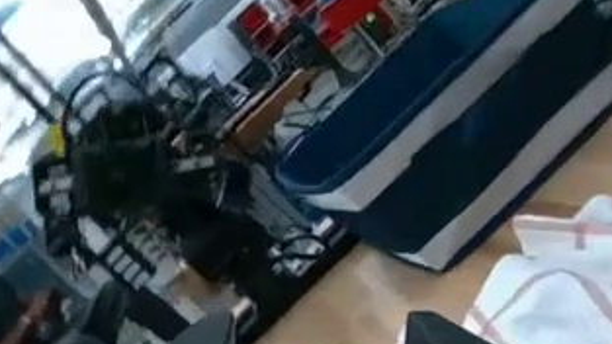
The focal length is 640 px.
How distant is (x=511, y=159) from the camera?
54.0cm

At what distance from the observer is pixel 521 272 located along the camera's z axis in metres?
0.36

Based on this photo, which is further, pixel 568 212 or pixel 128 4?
pixel 128 4

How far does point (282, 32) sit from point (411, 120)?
14.731 ft

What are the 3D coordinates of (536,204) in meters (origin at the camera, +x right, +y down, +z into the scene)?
(0.187, 0.028, 0.527)

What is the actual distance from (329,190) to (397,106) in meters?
0.30

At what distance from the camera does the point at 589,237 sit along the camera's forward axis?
0.37 m

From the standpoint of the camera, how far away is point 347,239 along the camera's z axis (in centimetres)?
76.0

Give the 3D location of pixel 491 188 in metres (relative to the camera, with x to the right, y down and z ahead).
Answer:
(0.154, 0.015, 0.540)

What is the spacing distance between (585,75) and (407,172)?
0.570 feet

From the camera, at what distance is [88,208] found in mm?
580

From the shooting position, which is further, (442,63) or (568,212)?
(442,63)

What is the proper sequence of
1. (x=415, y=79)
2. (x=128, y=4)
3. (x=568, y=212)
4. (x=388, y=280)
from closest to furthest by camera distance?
(x=568, y=212) → (x=388, y=280) → (x=415, y=79) → (x=128, y=4)

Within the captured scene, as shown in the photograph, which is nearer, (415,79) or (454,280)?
(454,280)

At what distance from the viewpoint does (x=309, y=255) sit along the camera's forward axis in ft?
2.46

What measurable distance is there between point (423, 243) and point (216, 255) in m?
0.29

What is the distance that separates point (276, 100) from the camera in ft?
8.40

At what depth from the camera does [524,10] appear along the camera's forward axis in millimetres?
527

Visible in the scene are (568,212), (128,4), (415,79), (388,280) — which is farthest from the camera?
(128,4)

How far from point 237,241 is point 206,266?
4.8 cm

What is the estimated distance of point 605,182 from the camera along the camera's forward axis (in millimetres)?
461

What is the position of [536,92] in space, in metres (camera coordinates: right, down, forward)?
(0.188, -0.063, 0.538)

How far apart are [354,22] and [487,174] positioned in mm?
4522
